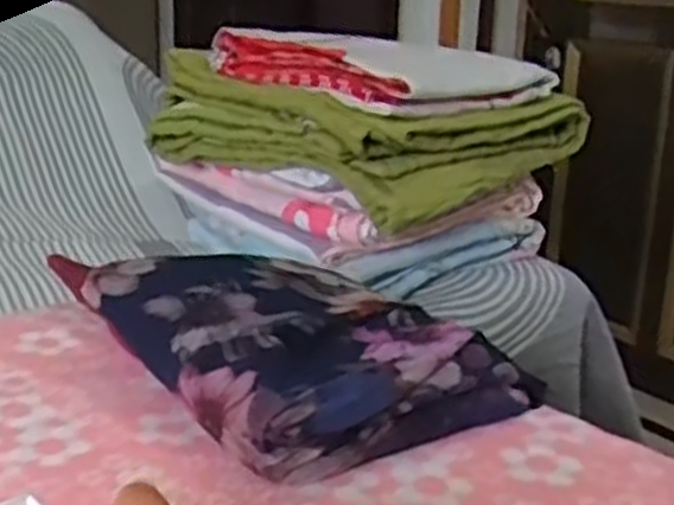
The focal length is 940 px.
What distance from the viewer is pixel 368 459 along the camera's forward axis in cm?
52.6

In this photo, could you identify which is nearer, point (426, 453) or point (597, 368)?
point (426, 453)

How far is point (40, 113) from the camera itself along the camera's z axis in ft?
4.906

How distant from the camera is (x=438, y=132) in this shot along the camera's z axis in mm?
1112

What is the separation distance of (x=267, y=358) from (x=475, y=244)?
688 millimetres

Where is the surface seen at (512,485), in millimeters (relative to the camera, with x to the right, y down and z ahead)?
(95, 127, 517)

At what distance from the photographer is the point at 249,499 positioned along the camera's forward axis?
0.495m

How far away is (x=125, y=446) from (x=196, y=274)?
14.6cm

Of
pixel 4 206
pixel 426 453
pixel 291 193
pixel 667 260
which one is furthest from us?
pixel 667 260

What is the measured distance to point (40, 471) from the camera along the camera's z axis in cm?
51.2

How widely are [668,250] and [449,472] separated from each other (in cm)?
186.8

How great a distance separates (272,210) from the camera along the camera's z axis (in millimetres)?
1241

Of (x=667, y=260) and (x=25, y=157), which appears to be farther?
(x=667, y=260)

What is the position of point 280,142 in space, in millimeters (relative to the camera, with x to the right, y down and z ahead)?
(-68, -133, 1143)

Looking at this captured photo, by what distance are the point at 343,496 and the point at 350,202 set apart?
628mm

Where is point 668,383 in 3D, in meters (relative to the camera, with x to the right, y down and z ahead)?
(0.809, 0.320, 2.321)

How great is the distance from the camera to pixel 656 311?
2.302 meters

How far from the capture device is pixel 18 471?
0.509 m

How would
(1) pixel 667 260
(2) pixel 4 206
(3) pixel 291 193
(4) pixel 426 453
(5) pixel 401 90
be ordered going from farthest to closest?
1. (1) pixel 667 260
2. (2) pixel 4 206
3. (3) pixel 291 193
4. (5) pixel 401 90
5. (4) pixel 426 453

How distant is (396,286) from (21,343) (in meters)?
0.578

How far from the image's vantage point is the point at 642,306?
2373 mm

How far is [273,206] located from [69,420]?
69.7 centimetres

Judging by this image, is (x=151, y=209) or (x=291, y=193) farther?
(x=151, y=209)
